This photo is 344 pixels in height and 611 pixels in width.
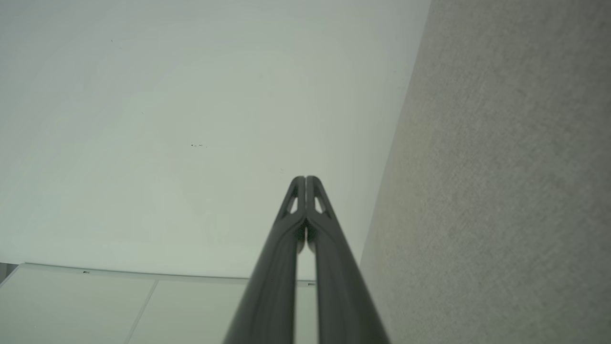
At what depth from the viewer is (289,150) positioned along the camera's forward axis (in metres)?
0.620

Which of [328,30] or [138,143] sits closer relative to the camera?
[328,30]

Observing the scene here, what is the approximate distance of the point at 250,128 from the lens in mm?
589

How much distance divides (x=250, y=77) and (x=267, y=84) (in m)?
0.042

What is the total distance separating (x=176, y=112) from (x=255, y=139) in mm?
201

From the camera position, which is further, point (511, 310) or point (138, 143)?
point (138, 143)

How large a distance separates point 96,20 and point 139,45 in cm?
9.5

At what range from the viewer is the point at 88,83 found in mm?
526

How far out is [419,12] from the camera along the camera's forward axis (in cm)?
47.7

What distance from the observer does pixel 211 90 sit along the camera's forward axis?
0.548 m

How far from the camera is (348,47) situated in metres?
0.518

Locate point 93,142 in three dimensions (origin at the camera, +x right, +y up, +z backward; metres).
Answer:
(-0.567, 0.073, -0.599)

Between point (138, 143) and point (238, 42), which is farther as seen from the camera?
point (138, 143)

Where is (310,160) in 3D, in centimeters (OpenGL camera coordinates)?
(1.3, 2.4, -63.8)

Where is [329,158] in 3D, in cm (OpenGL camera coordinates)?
(6.7, 3.0, -63.3)

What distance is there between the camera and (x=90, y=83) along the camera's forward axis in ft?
1.725

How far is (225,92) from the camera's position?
55.5 centimetres

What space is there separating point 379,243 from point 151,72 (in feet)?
2.005

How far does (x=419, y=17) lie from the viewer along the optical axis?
18.92 inches

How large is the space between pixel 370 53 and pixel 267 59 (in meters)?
0.234

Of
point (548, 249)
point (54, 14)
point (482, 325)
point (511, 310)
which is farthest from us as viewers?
point (54, 14)

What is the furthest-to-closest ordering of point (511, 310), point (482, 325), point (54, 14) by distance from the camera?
point (54, 14), point (482, 325), point (511, 310)

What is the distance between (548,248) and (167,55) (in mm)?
656
